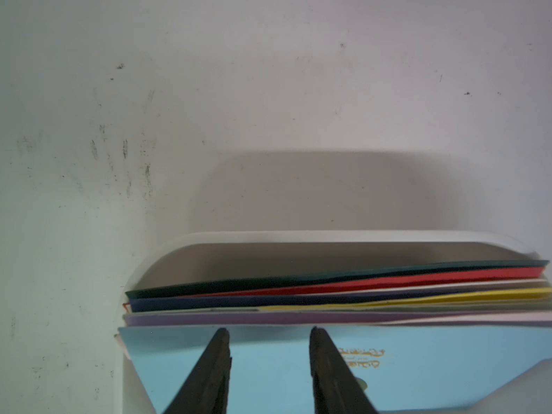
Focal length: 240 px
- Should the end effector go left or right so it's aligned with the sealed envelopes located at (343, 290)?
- That's right.
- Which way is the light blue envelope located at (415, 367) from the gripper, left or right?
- Right, that's it.
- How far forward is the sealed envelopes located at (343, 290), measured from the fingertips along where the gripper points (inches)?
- Around 1.2 in to go.
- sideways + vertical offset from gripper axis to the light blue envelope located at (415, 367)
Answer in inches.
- Move 3.0 in right and 1.7 in down.
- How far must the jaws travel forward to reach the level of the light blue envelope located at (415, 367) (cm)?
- Approx. 1.6 cm.
